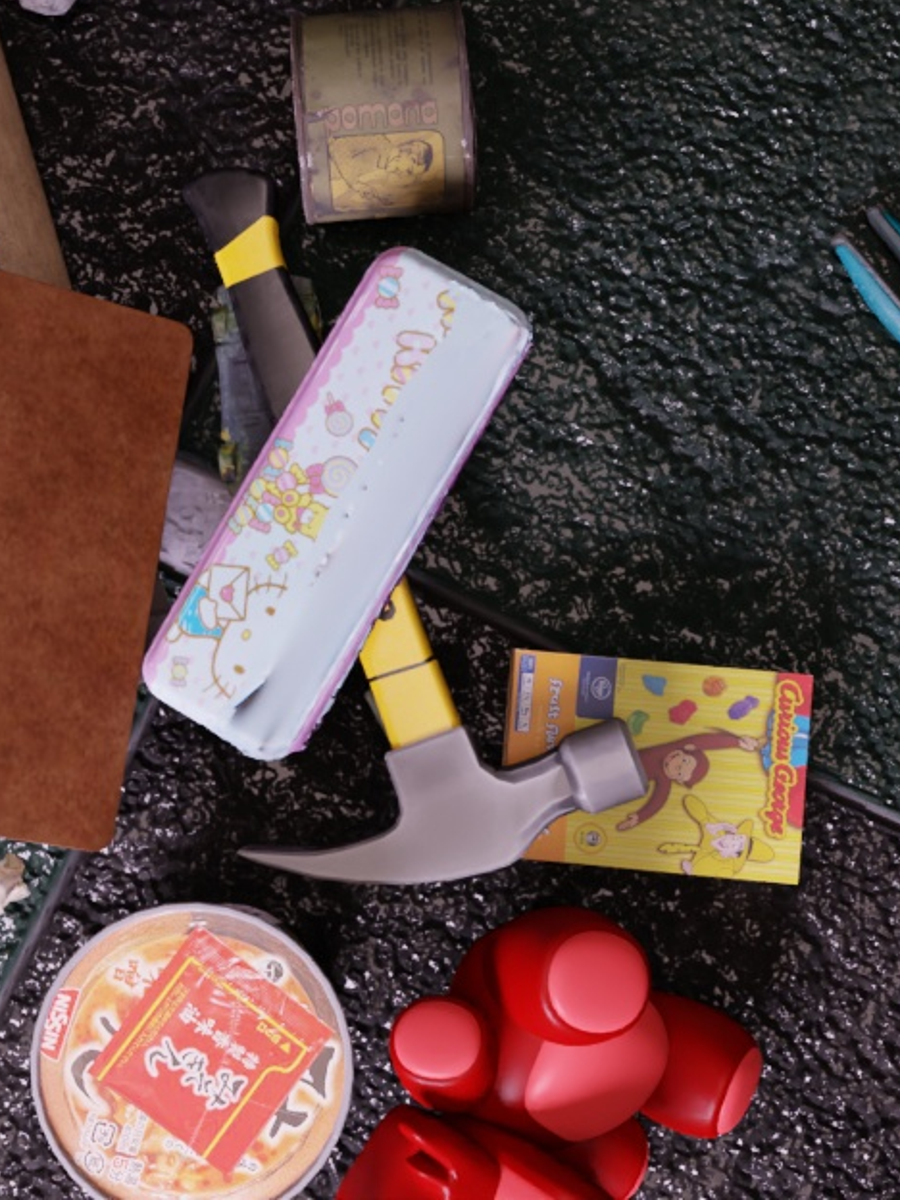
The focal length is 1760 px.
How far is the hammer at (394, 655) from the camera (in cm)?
75.4
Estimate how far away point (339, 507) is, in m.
0.707
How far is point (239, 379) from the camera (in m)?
0.775
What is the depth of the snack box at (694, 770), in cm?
76.9
